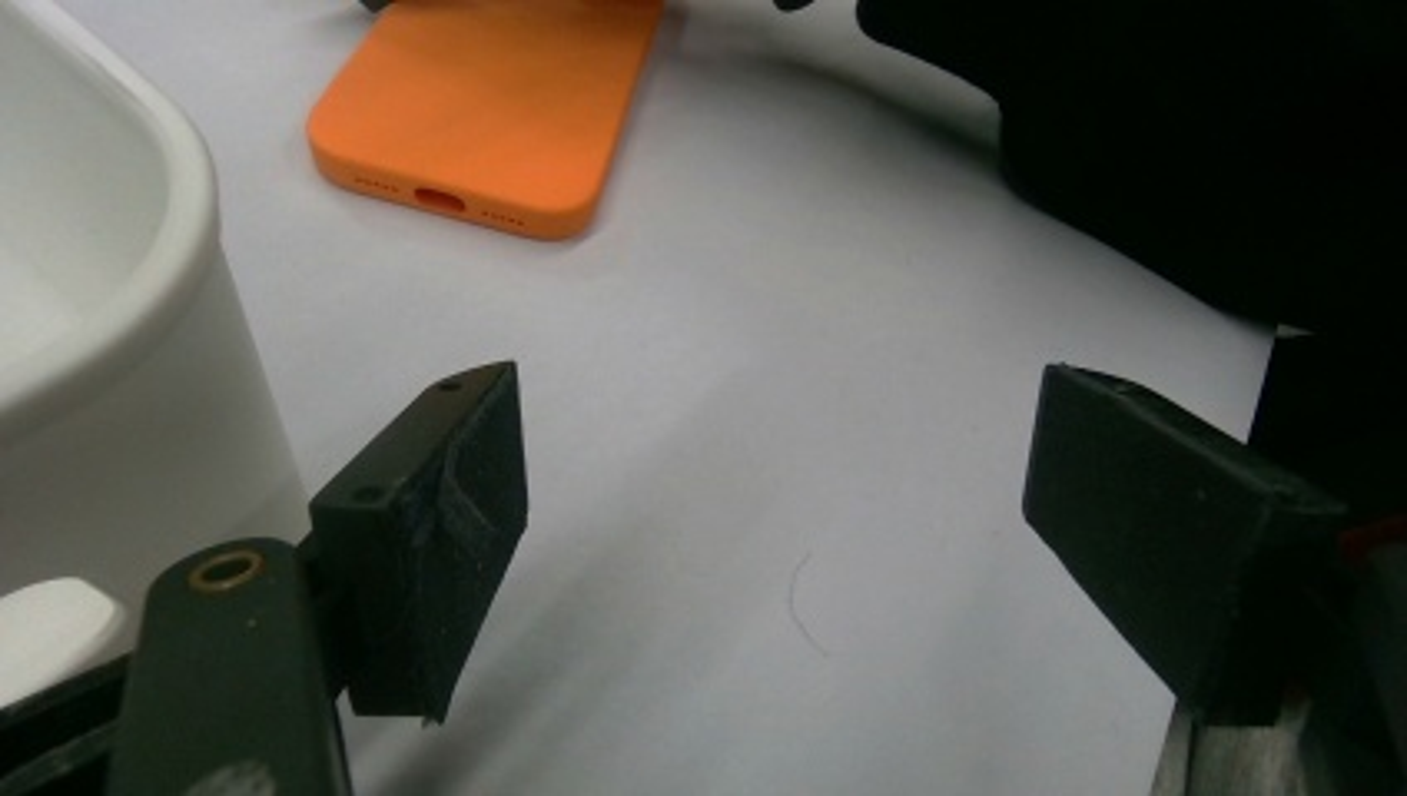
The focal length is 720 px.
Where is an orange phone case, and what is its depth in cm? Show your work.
Pixel: (466, 121)
Opposite edges: (353, 55), (619, 125)
Size in pixels = √((619 − 353)² + (125 − 55)²) = 275 px
Real size ≈ 7.3 cm
Distance from the camera = focal length × real size ÷ size in pixels = 720 × 7.3 ÷ 275 = 19.1 cm
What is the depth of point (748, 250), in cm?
20.4
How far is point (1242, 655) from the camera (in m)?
0.072
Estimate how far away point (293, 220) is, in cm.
17.3
